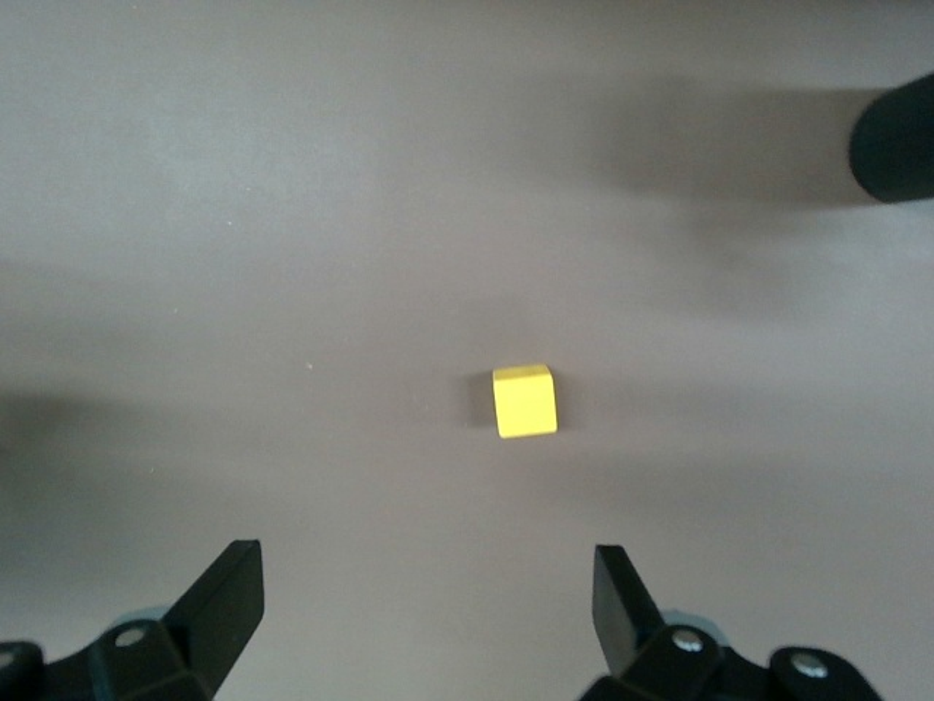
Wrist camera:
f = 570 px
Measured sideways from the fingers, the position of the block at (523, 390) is 5.7 cm to the right.
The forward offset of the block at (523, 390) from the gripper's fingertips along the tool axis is 30.9 cm.
